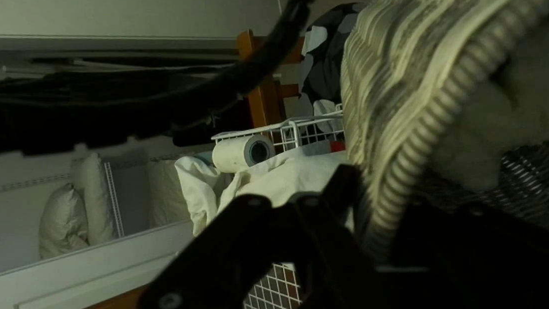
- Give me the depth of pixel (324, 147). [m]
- 0.64 meters
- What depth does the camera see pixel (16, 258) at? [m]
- 1.81 meters
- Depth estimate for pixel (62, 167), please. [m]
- 1.92 meters
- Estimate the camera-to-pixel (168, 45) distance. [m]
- 1.86 meters
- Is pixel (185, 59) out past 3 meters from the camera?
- no
